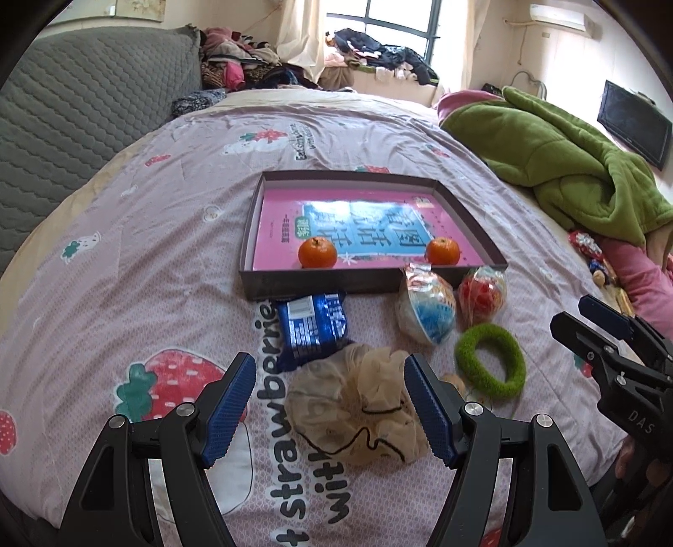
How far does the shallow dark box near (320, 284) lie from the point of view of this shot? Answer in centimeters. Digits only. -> 23.9
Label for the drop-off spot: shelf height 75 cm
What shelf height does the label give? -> 75 cm
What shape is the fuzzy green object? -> It is a ring with an open middle.
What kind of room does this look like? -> It looks like a bedroom.
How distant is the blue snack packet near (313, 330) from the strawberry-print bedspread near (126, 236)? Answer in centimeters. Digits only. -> 30.4
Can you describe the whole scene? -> A bed with a printed cover holds a shallow dark-edged box with two orange fruits in it, and in front of the box are a blue packet, two wrapped round items, a green ring and a bunched piece of sheer beige fabric. Black gripper jaws with blue pads reach in from the bottom, with another gripper at the right. Behind are piles of clothes, a green blanket, a window and a wall-mounted screen.
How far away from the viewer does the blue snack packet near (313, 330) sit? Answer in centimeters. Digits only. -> 19.7
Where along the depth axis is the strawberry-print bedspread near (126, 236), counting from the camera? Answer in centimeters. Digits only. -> 27.4
